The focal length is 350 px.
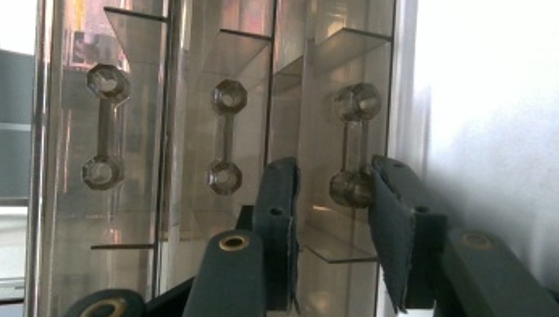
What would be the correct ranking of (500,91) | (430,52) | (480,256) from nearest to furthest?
(480,256), (500,91), (430,52)

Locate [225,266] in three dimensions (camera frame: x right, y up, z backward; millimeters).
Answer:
(-9, -19, -61)

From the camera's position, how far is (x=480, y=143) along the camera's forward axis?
3.28 inches

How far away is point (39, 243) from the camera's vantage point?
102 millimetres

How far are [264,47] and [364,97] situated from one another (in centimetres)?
3.4

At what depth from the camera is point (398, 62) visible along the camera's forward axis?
0.099 meters

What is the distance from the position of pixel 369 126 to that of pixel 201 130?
2.09 inches

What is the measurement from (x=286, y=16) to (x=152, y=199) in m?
0.070

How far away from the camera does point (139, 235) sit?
11.1 cm

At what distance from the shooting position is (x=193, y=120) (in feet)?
0.374

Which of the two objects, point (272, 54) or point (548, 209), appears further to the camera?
point (272, 54)

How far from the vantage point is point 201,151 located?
115 millimetres

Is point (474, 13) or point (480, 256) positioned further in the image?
point (474, 13)

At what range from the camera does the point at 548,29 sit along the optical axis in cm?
6.9

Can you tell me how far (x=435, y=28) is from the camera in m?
0.100

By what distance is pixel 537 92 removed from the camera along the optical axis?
2.79 inches

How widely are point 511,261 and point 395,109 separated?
5.2 centimetres

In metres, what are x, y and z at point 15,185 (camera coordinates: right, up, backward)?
(-1.304, -0.133, -1.788)

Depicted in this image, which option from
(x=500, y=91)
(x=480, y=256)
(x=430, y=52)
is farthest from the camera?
(x=430, y=52)

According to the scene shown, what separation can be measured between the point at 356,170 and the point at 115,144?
0.071m

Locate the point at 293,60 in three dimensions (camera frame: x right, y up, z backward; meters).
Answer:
(0.004, 0.029, -0.104)

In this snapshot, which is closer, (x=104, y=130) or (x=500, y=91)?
(x=500, y=91)

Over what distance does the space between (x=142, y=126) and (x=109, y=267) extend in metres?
0.044
